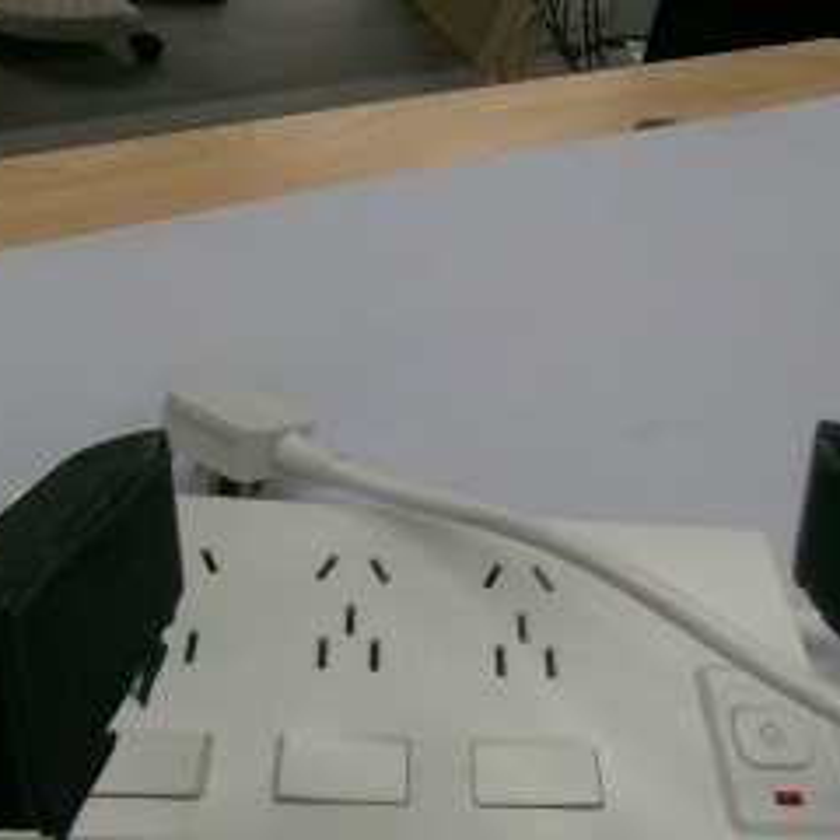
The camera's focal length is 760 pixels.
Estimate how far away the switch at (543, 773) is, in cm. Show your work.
Real size ≈ 2.9 cm
Endpoints: (474, 773), (600, 773)
Size in the image = 600 - 474 = 126 px
Depth = focal length × real size / size in the image = 760 × 2.9 / 126 = 17.5 cm
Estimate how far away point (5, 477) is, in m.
0.235
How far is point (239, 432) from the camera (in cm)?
20.4
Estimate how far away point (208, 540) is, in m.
0.201
